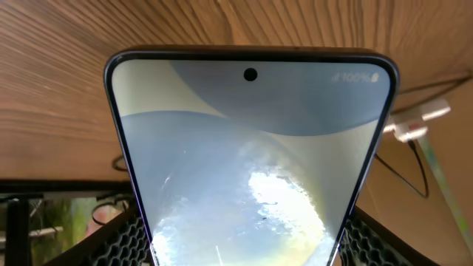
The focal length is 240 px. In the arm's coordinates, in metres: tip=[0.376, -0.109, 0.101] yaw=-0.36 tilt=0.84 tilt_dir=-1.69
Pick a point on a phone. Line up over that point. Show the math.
Phone: at (250, 123)
Going straight down, the gripper lands at: (234, 218)
Gap right in the image ≈ 0.010 m
Gap up in the image ≈ 0.035 m
Image right, in the arm's axes = (cos(yaw), sin(yaw)) = (cos(-0.36), sin(-0.36)) = (0.936, -0.352)
Image up, in the arm's axes = (-sin(yaw), cos(yaw)) = (0.352, 0.936)
Move = gap right × image right + gap up × image up = 0.010 × (0.936, -0.352) + 0.035 × (0.352, 0.936) = (0.022, 0.029) m
Goal = tip + move = (0.376, -0.109) + (0.022, 0.029) = (0.398, -0.080) m
Length of the move = √(0.022² + 0.029²) = 0.036 m
Already lined up (within 0.02 m)? 0.036 ≥ 0.02, so no
